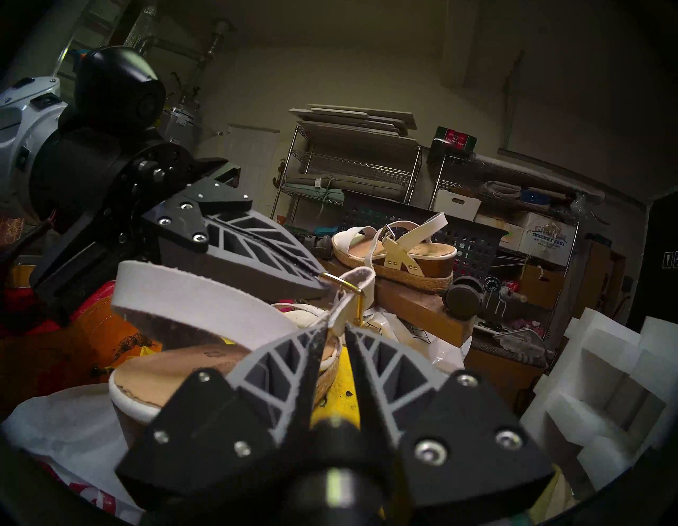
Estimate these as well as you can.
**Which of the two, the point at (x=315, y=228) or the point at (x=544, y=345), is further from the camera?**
The point at (x=315, y=228)

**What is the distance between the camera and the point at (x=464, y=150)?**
Roughly 6.2 ft

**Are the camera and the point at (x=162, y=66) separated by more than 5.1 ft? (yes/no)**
Yes

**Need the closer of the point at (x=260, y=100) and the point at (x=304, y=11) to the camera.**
The point at (x=304, y=11)

